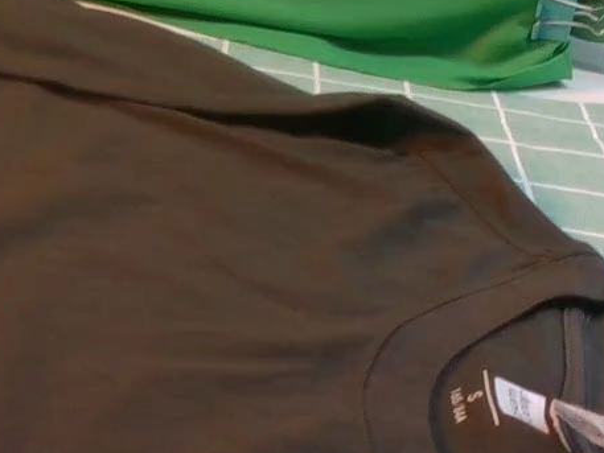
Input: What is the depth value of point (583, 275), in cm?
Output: About 48.1 cm.
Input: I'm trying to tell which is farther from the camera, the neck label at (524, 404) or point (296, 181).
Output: Point (296, 181).
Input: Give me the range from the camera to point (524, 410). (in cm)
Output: About 40.3 cm.
